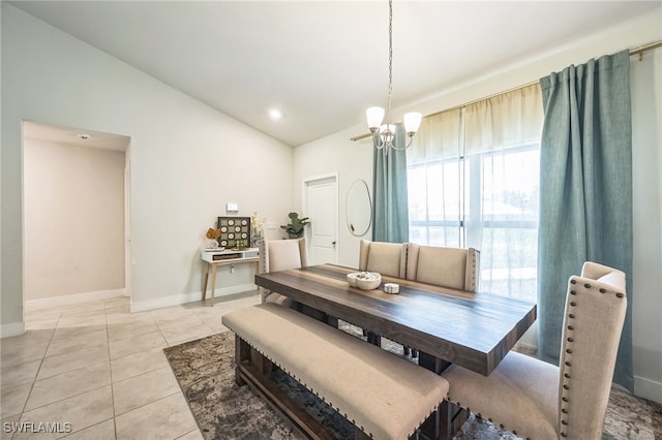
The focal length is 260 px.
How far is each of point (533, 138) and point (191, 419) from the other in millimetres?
3427

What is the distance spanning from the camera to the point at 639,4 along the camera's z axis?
1.77 meters

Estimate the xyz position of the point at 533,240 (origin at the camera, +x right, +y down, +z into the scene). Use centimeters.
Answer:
(183, 18, 234)

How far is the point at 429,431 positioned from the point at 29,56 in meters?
5.04

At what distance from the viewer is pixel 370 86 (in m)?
3.01

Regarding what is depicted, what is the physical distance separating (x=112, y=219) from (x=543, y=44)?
594 cm

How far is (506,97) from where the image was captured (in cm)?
247

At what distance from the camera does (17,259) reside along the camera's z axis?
9.20 ft

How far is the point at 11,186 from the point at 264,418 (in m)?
3.62

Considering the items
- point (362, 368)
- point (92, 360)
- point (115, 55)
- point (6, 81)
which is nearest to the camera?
point (362, 368)

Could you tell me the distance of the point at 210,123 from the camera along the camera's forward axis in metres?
4.13

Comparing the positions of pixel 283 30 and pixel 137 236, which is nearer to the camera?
pixel 283 30

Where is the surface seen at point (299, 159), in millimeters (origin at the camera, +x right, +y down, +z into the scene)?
(-616, -1182, 5043)

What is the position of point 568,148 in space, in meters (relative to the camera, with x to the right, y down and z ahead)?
(1.91, -0.58, 2.08)

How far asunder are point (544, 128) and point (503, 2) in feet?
3.40

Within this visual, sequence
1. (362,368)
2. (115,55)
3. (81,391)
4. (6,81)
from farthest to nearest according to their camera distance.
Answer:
(115,55) > (6,81) > (81,391) > (362,368)

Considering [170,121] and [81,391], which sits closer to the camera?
[81,391]

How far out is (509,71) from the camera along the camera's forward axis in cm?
248

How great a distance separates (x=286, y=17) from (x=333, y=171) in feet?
7.43

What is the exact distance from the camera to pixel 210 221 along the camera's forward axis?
4164 mm

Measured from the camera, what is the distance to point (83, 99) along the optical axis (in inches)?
124

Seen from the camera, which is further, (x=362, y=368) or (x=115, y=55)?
(x=115, y=55)

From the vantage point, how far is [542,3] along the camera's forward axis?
182cm
